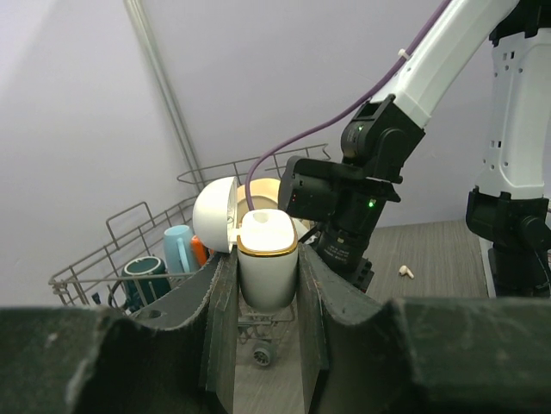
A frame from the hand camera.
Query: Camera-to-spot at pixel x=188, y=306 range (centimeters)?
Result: 7.8 centimeters.
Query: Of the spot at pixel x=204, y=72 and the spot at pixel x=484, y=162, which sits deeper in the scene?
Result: The spot at pixel x=204, y=72.
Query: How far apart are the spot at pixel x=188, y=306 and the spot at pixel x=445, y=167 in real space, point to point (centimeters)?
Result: 77.6 centimeters.
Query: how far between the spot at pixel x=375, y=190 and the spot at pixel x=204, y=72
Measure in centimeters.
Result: 70.7 centimeters.
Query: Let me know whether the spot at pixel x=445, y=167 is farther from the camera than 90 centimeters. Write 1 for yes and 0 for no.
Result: 0
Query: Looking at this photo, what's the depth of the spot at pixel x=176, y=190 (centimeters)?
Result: 97.2 centimeters.
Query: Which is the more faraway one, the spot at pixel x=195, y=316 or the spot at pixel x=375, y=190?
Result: The spot at pixel x=375, y=190.
